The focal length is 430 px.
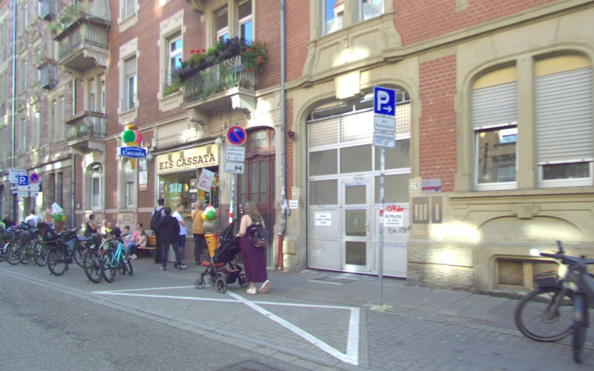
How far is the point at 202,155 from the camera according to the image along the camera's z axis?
517 inches

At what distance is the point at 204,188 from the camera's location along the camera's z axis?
11871 mm

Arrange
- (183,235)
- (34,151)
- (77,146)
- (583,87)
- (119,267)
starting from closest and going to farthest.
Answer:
(583,87) → (119,267) → (183,235) → (77,146) → (34,151)

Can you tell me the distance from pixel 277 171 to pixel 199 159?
3.48m

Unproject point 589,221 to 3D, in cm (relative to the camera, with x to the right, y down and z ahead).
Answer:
(428, 51, 611)

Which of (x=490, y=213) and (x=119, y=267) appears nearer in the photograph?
(x=490, y=213)

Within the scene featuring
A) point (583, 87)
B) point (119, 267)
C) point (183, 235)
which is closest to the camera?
point (583, 87)

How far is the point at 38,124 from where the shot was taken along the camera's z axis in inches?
955

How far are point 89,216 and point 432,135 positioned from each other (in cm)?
1262

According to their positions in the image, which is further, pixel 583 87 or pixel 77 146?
pixel 77 146

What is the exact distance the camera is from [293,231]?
10.3 metres

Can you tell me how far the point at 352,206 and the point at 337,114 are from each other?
2.07m

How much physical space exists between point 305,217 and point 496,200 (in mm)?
4567

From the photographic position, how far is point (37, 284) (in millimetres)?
9759

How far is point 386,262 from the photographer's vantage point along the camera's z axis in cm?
874

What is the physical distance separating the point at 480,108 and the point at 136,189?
41.1 ft

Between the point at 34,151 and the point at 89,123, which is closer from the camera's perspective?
the point at 89,123

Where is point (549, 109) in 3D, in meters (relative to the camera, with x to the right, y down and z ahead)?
(4.01, -1.18, 6.75)

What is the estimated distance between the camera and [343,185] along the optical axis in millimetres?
9652

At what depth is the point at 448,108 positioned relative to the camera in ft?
25.4

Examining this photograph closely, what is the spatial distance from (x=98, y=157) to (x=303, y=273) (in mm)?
12471

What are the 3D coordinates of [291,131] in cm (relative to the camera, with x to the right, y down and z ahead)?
(-11, -124, 1029)

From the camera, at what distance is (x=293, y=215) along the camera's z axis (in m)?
10.3
